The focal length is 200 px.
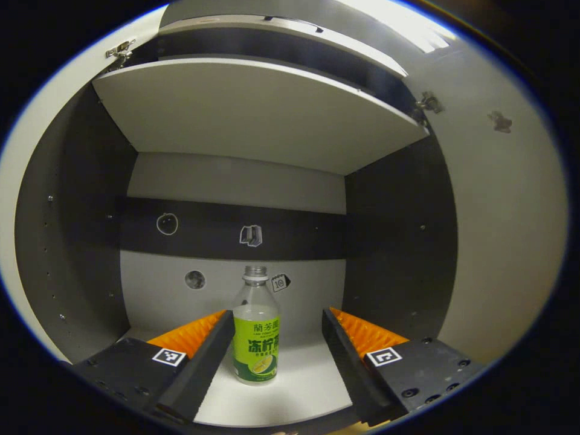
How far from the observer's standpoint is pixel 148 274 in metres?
0.278

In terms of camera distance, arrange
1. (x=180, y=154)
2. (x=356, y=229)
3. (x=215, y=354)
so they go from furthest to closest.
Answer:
(x=356, y=229) → (x=180, y=154) → (x=215, y=354)

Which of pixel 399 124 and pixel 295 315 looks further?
pixel 295 315

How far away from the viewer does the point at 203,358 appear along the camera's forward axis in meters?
0.072

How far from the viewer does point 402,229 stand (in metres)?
0.290

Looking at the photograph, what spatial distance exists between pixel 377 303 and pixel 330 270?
0.446 ft

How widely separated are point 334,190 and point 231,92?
0.327 meters

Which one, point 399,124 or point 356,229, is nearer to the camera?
point 399,124

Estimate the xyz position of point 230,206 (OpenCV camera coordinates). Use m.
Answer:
(-0.112, -0.024, 0.353)

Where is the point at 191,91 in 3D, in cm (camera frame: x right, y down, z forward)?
(-12.0, -18.3, 17.1)

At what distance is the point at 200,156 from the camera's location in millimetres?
347

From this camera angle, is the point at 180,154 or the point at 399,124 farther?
the point at 180,154

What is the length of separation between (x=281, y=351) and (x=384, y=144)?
0.490 metres

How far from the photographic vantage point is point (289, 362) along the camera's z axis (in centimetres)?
25.9

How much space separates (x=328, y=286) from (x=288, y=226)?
17.9cm

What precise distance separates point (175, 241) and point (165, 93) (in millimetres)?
282

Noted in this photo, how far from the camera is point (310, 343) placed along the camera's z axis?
33.7cm

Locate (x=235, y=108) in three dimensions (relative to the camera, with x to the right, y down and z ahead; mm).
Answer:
(-72, -173, 221)

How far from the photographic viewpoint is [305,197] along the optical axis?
1.349 feet

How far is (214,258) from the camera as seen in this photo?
329mm

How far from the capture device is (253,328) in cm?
18.6

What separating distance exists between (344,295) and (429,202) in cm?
30.3

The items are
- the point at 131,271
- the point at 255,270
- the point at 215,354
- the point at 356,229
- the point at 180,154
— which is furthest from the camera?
the point at 356,229
